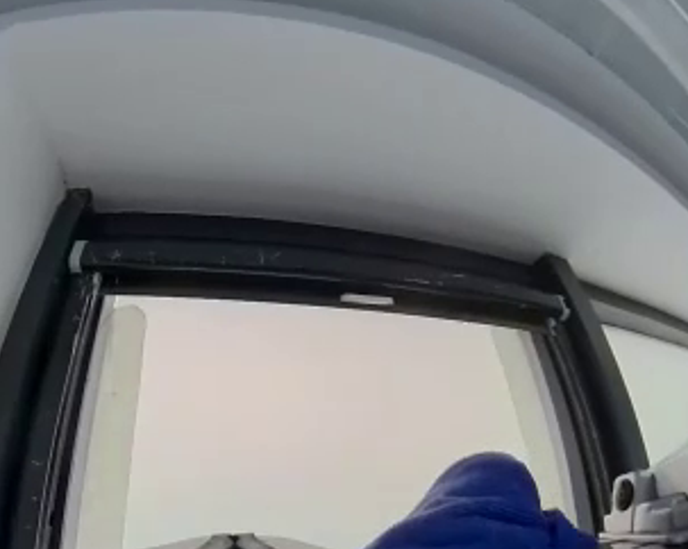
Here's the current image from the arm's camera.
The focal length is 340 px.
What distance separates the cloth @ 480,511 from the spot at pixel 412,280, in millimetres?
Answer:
Somewhere around 398 millimeters.
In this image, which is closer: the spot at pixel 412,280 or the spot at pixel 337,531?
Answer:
The spot at pixel 337,531 is closer.
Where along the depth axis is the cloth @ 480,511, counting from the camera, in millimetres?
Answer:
It's roughly 128 millimeters from the lens.
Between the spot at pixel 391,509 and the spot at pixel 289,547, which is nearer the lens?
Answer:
The spot at pixel 289,547 is closer to the camera.
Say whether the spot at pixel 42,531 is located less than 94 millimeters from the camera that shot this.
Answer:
No.
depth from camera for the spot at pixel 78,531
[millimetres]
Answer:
It's about 230 millimeters away.
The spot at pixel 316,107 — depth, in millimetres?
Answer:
The spot at pixel 316,107 sits about 436 millimeters away.
